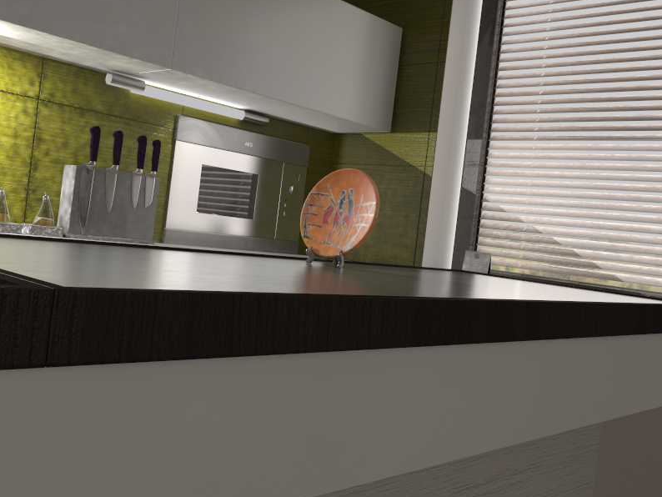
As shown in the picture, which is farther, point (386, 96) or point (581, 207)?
point (386, 96)

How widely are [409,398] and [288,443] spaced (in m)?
0.18

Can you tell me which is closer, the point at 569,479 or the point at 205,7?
the point at 569,479

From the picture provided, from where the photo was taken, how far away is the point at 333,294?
0.72 meters

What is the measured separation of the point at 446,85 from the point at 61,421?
257 centimetres

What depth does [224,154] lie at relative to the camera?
2.83m

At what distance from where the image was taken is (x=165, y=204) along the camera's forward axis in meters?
2.68

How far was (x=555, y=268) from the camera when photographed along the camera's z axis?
8.90ft

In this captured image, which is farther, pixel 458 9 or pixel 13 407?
pixel 458 9

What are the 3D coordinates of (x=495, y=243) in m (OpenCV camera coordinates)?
(0.65, -0.02, 2.89)

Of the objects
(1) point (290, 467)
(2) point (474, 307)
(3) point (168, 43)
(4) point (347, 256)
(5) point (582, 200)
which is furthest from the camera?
(5) point (582, 200)

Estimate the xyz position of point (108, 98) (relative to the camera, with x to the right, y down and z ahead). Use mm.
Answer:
(-740, -500, 2488)

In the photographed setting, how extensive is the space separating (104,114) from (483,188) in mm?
1458

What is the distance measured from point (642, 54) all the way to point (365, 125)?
33.8 feet

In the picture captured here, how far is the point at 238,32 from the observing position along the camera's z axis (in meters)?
2.42

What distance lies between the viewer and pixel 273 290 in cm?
74

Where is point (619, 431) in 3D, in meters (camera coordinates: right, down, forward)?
(0.66, 0.42, 1.67)

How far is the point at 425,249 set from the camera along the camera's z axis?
2.90m

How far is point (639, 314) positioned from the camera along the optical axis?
4.12 ft

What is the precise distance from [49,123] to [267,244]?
39.1 inches

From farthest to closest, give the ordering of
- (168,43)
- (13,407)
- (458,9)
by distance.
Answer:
(458,9), (168,43), (13,407)

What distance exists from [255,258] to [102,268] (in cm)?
64

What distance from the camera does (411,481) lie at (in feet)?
3.87
